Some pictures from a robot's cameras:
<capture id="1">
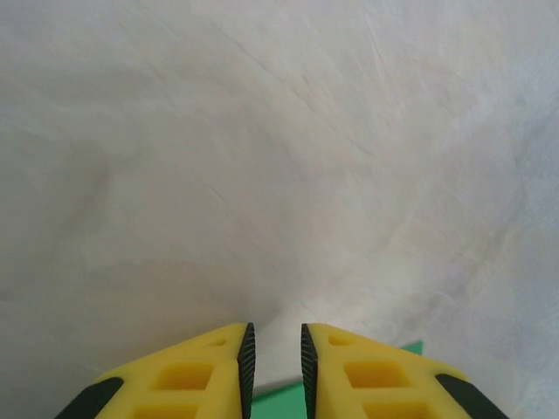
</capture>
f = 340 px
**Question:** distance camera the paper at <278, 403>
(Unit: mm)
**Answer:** 104 millimetres

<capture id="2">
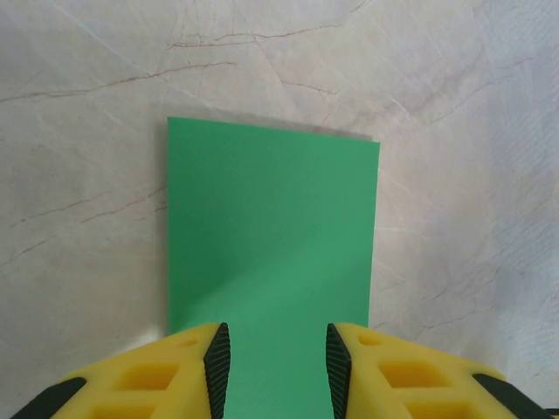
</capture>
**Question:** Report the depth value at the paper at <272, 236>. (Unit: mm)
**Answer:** 123 millimetres

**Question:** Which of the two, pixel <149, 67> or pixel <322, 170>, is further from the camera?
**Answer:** Pixel <322, 170>

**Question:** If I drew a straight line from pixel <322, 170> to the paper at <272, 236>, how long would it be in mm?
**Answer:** 33 millimetres

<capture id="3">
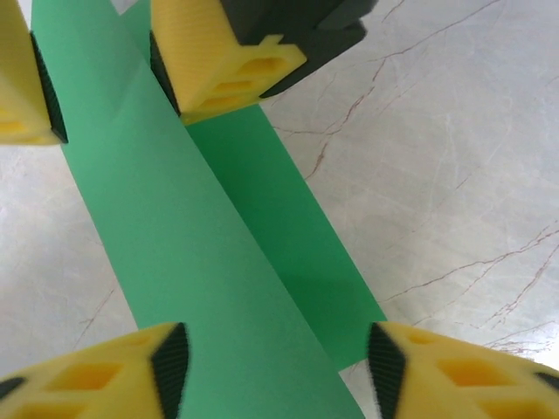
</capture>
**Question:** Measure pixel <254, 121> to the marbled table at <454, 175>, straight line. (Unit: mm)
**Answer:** 79 millimetres

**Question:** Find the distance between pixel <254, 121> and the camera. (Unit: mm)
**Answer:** 143 millimetres

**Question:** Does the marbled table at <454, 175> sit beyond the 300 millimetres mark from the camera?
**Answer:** No

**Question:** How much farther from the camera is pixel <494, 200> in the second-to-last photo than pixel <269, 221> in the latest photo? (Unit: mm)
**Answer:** 95 millimetres

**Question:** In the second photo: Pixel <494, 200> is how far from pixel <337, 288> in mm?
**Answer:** 157 millimetres

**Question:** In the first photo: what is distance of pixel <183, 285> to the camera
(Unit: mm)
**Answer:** 85 millimetres

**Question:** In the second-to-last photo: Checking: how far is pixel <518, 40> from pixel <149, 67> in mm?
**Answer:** 264 millimetres

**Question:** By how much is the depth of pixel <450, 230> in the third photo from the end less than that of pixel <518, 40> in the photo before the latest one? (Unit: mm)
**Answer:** 85 millimetres

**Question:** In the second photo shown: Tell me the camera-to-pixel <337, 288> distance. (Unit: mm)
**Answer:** 145 millimetres

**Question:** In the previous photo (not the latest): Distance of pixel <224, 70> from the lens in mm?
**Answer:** 109 millimetres

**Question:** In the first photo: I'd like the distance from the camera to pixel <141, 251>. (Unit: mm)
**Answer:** 79 millimetres

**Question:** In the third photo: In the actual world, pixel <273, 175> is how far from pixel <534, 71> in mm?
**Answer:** 98 millimetres

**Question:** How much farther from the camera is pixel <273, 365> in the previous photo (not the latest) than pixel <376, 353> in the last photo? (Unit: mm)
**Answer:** 42 millimetres

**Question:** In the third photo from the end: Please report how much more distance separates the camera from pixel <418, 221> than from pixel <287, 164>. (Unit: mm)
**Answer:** 39 millimetres

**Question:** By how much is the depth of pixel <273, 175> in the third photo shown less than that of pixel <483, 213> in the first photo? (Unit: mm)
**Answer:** 32 millimetres

